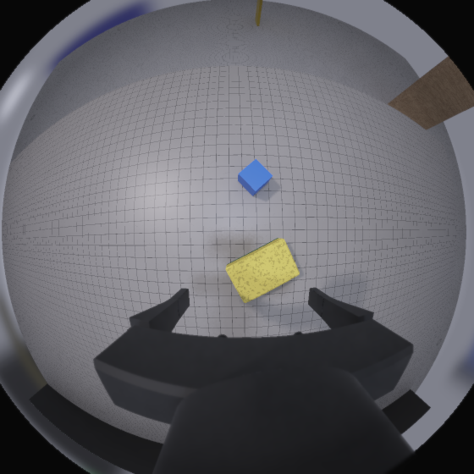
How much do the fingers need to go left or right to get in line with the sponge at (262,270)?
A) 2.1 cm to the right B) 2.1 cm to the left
A)
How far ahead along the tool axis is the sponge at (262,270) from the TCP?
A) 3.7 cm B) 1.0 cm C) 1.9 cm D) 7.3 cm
D)
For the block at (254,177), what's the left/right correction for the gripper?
1.0 cm to the right.
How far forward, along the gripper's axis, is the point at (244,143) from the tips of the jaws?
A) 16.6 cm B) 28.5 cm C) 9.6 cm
C)
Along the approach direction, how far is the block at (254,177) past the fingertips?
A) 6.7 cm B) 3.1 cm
A)
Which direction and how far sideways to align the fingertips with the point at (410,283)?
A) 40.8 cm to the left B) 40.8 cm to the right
B)
